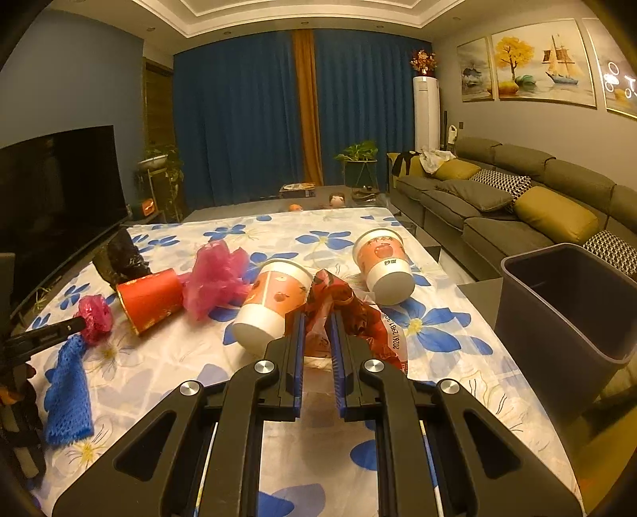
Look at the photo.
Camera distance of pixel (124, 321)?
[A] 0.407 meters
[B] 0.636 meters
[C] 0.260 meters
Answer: C
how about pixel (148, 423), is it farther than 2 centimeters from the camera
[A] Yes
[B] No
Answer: A
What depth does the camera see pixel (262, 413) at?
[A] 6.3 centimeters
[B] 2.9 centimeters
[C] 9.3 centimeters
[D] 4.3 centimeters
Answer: A
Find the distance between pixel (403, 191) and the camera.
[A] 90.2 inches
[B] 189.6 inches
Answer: A
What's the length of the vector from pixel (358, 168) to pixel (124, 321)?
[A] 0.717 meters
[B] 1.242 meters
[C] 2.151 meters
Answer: B
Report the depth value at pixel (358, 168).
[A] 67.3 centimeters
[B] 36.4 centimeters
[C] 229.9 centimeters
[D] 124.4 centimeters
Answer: D
